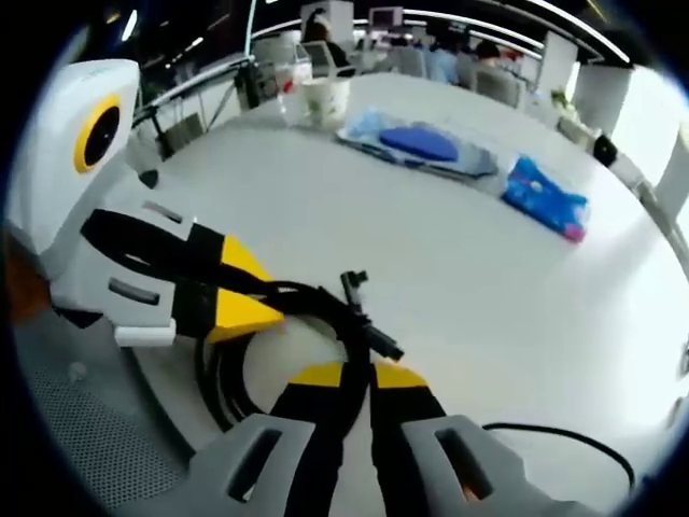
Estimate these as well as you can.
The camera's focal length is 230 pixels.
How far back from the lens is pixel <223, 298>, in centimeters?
Roughly 9.6 cm.
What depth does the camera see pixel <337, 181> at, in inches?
Roughly 9.1 in.
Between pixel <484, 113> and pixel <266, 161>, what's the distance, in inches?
Roughly 22.8 in.
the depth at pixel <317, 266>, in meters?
Roughly 0.169 m.
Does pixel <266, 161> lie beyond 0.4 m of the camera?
No.
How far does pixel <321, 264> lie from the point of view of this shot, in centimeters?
Roughly 17.0 cm.
